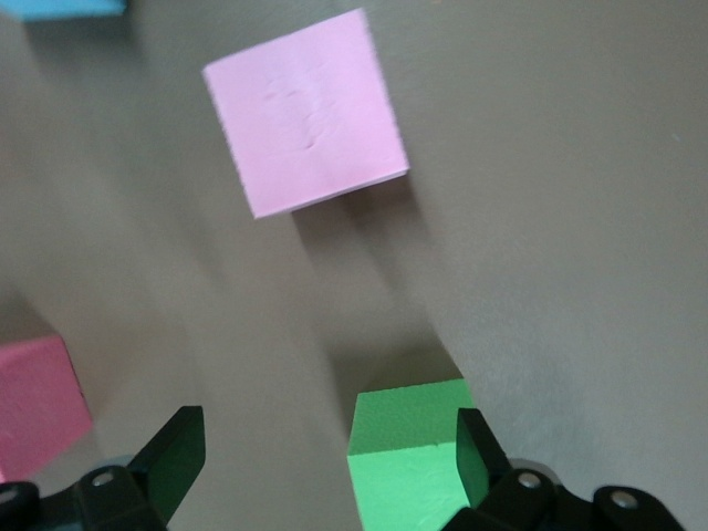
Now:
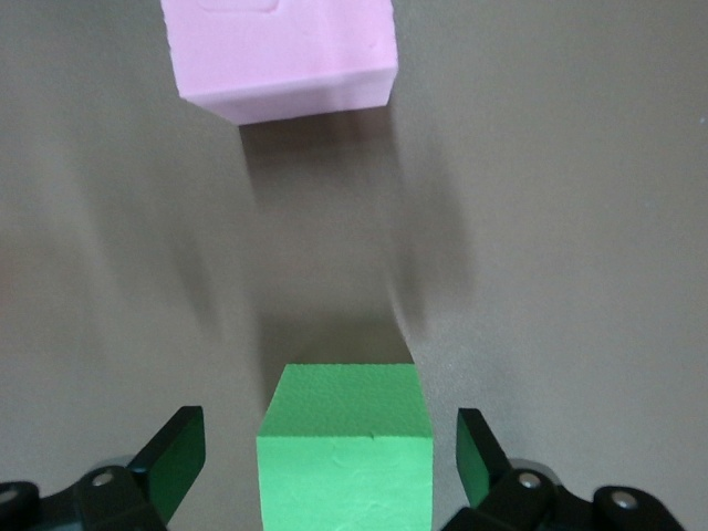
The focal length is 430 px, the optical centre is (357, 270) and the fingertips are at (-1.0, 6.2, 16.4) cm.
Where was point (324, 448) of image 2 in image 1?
[400, 458]
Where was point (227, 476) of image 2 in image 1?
[325, 490]
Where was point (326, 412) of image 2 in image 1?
[397, 429]
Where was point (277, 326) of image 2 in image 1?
[345, 363]
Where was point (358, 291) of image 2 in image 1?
[407, 325]
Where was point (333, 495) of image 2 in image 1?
[414, 494]
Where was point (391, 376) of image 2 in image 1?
[445, 392]
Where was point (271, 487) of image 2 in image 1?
[365, 494]
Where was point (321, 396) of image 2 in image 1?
[391, 417]
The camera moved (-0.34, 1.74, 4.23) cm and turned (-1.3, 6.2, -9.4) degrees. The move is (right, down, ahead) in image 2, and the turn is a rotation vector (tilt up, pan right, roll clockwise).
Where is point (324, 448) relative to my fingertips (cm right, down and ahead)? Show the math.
Match in image 1: (400, 458)
Lens distortion: small
Corrected for the turn = (400, 458) rotated by (1.3, -6.2, 9.4) degrees = (323, 447)
Parallax in x = 323 - 324 = -1 px, too small to triangulate
Depth by eye ≈ 14.3 cm
Right of the camera = (x - centre x) * depth / focal length = (324 - 357) * 14.3 / 430 = -1.1 cm
Down from the camera = (y - centre y) * depth / focal length = (448 - 270) * 14.3 / 430 = 5.9 cm
From the fingertips = (right, down, depth) - fingertips = (-1.1, 5.9, 14.3) - (-1.0, 6.2, 16.4) = (-0.1, -0.3, -2.1) cm
Would the fingertips close on that exact spot? yes
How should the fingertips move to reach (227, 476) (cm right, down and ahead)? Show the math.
Match in image 1: (325, 490)
Lens distortion: small
Corrected for the turn = (325, 490) rotated by (1.3, -6.2, 9.4) degrees = (243, 470)
Parallax in x = 243 - 227 = 16 px
Pixels from centre = 243 - 357 = -114 px
Depth = (focal length * move right - pixels from centre * move ahead) / parallax = (430 * (-0.34) - (-114) * 4.23) / 16 = (-146.2 - (-482.22)) / 16 = 336.02 / 16 = 21.0 cm
Right of the camera = (x - centre x) * depth / focal length = (227 - 357) * 21.0 / 430 = -6.3 cm
Down from the camera = (y - centre y) * depth / focal length = (476 - 270) * 21.0 / 430 = 10.1 cm
From the fingertips = (right, down, depth) - fingertips = (-6.3, 10.1, 21.0) - (-1.0, 6.2, 16.4) = (-5.3, 3.9, 4.6) cm
Would the fingertips close on that exact spot? no
